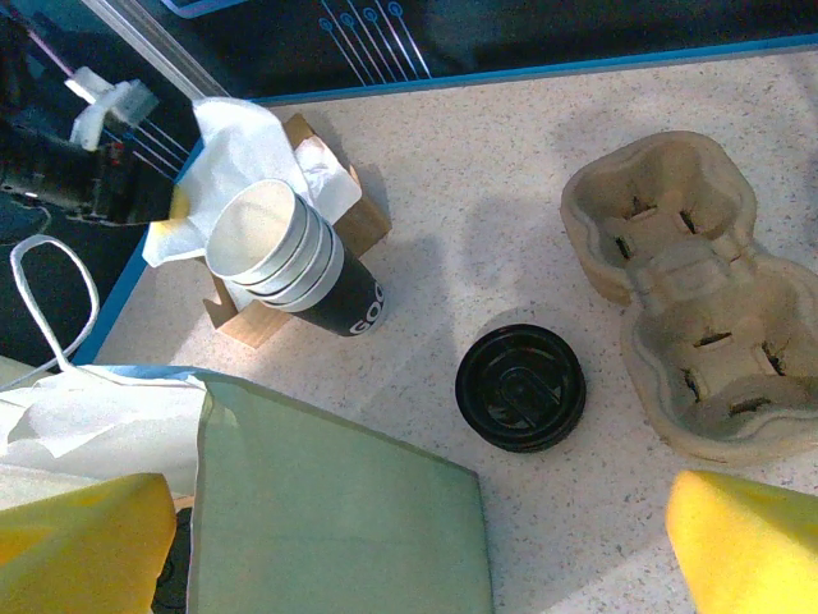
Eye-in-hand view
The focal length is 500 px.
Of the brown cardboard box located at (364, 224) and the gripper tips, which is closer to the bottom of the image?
the gripper tips
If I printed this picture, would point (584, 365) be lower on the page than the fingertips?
no
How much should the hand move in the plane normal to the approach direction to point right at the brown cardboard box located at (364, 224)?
5.0 centimetres to the left, 7.4 centimetres down
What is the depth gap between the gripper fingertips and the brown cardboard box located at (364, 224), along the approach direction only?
43.1 centimetres
